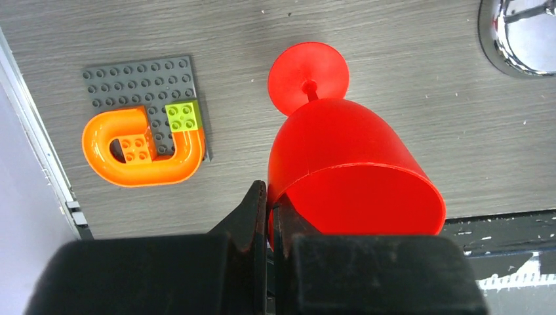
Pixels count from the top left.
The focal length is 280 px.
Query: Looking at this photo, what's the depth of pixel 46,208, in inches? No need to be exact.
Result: Around 17 in.
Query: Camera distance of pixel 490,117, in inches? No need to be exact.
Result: It's roughly 13 in from the lens.
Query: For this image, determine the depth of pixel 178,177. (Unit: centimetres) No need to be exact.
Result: Around 34 cm.
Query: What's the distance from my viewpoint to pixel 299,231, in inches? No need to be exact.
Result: Around 3 in.
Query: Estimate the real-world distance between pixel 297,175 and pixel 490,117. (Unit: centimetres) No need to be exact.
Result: My estimate is 34 cm.
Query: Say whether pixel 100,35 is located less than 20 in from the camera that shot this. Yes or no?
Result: yes
